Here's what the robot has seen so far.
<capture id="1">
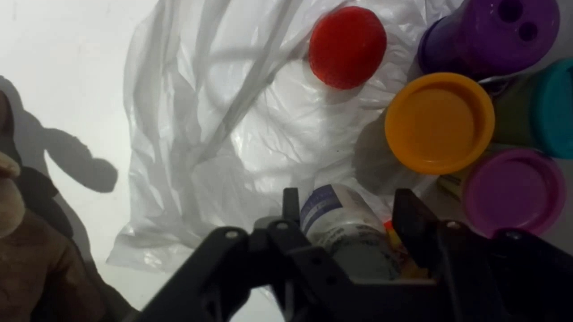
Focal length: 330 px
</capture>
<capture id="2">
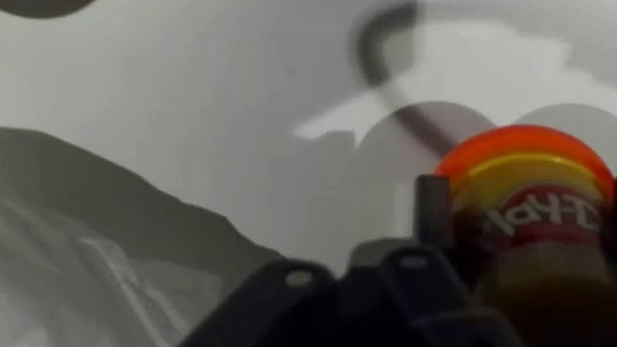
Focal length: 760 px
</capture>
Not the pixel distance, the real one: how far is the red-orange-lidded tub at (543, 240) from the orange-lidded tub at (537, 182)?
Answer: 2.2cm
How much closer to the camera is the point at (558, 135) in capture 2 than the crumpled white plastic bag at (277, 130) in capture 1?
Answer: 4.1cm
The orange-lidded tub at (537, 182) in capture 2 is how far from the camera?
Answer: 16.0cm
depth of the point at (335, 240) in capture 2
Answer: 25.0cm
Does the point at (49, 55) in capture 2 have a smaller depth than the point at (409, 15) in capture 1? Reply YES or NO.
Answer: NO
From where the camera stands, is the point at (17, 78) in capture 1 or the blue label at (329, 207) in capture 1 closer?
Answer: the blue label at (329, 207) in capture 1
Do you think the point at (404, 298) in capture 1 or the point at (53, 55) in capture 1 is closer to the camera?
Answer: the point at (404, 298) in capture 1
